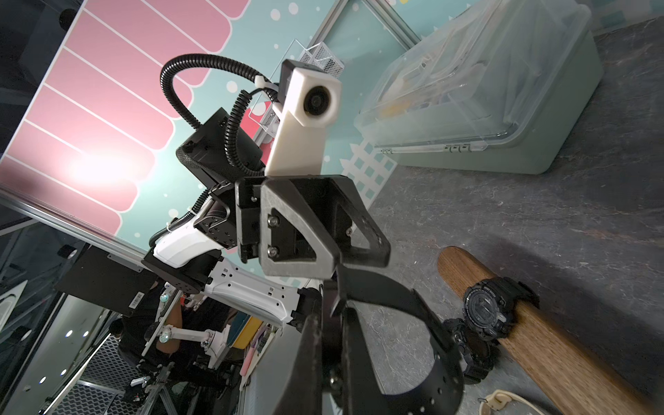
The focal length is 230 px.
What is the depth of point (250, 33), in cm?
66.8
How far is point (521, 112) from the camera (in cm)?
32.2
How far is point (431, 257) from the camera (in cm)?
47.8
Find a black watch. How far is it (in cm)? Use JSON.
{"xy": [489, 298], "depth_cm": 25.7}
